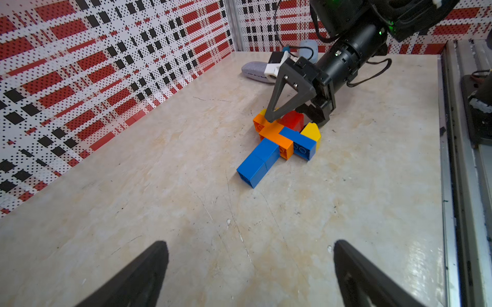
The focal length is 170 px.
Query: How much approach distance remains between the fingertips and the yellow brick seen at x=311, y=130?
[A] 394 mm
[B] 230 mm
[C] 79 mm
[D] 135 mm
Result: [B]
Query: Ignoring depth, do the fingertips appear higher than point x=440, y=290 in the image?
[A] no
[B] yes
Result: [B]
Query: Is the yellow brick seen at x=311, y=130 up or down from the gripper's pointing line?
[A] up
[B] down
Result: [B]
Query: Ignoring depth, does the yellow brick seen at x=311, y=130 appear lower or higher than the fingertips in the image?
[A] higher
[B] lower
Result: [A]
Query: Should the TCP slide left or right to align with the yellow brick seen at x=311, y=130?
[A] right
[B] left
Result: [A]
